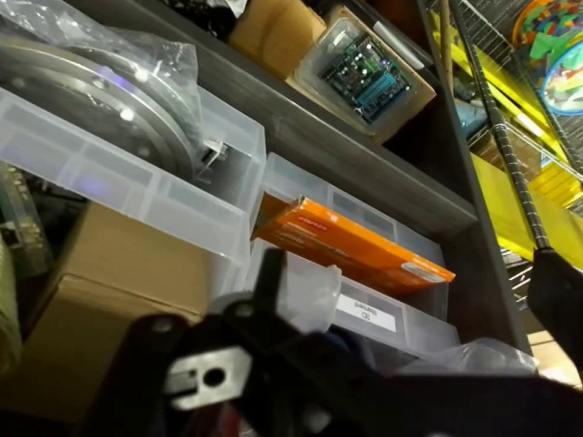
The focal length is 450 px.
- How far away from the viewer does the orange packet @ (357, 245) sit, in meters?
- 0.492 meters
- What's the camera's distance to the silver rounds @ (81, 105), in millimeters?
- 362 millimeters
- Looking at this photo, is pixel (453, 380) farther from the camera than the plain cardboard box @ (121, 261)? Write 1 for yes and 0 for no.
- 0
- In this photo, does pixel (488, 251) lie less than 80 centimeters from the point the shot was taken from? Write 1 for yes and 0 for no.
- 1
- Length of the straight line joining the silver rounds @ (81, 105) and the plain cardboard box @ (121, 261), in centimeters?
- 13.2 centimeters
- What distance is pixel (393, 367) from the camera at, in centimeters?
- 45.0 centimeters
